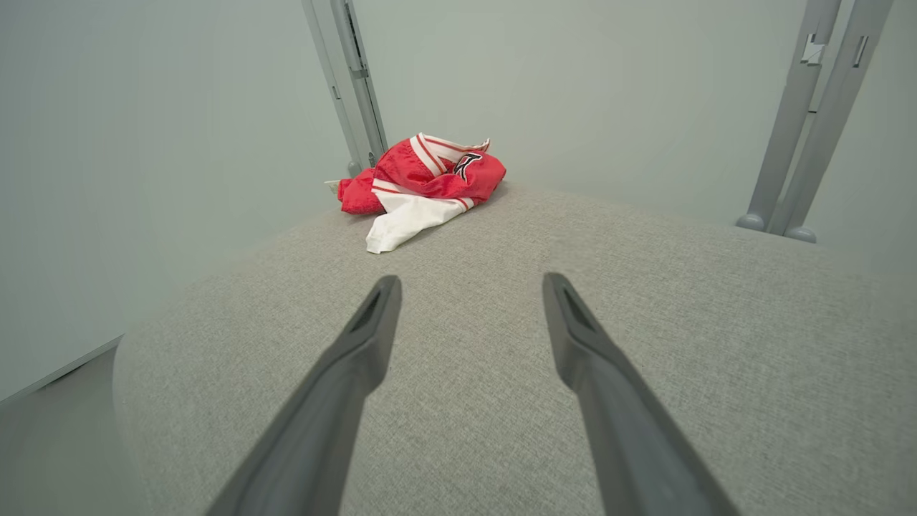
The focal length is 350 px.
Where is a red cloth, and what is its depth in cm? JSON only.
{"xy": [438, 169], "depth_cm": 41.7}
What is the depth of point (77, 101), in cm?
66.6
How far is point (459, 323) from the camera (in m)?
0.27
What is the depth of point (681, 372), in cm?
20.5
